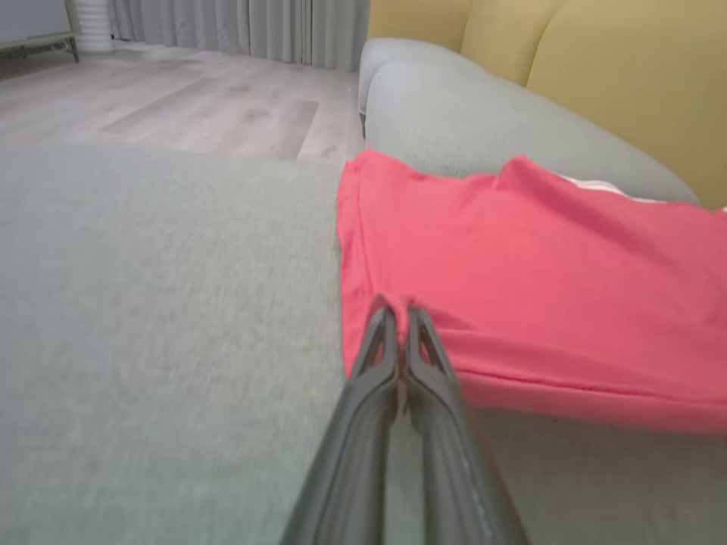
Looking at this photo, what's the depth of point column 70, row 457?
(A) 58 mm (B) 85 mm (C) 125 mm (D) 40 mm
C
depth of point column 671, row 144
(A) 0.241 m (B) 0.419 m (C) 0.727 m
C
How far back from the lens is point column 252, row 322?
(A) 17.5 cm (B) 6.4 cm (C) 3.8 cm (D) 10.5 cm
A
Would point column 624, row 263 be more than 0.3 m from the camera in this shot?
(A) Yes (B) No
B
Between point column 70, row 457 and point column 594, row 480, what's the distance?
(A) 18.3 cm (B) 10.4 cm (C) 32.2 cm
A
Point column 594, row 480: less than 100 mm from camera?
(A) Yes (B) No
B
